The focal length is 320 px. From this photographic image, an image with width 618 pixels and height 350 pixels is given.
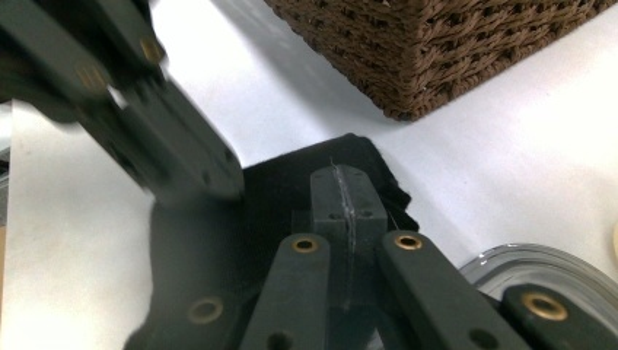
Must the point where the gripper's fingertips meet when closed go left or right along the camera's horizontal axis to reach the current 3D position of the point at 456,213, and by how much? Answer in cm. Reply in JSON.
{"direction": "right", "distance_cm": 5.3}

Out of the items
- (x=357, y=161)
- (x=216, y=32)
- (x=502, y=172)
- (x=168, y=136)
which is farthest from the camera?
(x=216, y=32)

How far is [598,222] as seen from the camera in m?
0.12

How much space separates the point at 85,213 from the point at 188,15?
179mm

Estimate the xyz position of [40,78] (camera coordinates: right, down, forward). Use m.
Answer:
(-0.059, -0.021, 0.069)

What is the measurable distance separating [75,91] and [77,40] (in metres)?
0.03

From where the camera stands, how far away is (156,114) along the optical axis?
0.270 ft

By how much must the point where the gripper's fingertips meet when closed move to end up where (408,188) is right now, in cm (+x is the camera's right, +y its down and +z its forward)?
(3.6, 0.0, 2.9)

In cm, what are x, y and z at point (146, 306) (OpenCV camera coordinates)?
(-6.4, 5.3, 12.5)

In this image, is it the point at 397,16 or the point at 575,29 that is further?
the point at 575,29

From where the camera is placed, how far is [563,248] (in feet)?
0.39

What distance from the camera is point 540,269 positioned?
0.11m

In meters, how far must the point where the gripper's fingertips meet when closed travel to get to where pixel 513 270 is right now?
0.07

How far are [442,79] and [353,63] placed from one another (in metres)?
0.05

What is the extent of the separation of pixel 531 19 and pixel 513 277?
128 mm

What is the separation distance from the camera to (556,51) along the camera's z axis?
18.0 centimetres

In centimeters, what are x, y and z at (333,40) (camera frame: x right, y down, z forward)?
(1.4, -7.5, 17.7)

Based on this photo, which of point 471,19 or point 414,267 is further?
point 471,19

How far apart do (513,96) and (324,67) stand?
106mm

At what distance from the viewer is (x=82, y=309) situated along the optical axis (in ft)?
0.42

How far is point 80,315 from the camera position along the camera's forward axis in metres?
0.13

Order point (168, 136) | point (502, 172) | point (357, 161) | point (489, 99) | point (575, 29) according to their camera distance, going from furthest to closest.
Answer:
point (575, 29) → point (489, 99) → point (502, 172) → point (357, 161) → point (168, 136)

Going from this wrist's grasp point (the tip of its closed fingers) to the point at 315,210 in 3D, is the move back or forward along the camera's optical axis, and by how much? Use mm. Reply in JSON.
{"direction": "back", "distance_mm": 34}

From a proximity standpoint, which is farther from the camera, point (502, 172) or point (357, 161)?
point (502, 172)

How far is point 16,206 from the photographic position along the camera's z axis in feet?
0.53

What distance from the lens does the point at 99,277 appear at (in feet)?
0.44

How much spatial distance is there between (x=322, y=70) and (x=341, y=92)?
2.4 centimetres
